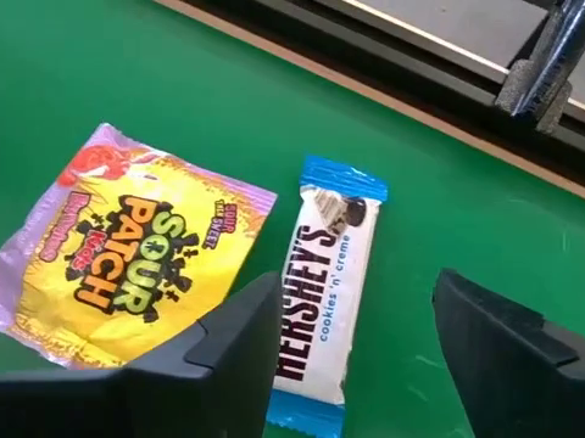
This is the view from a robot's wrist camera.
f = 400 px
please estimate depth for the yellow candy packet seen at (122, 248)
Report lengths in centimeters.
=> about 13.5 cm
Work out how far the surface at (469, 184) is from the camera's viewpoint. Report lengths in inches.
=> about 6.2 in
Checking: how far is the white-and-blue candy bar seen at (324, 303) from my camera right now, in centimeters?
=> about 13.2 cm
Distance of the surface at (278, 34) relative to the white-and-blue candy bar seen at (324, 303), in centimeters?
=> about 12.3 cm
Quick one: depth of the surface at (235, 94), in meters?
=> about 0.172 m
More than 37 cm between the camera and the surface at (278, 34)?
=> no
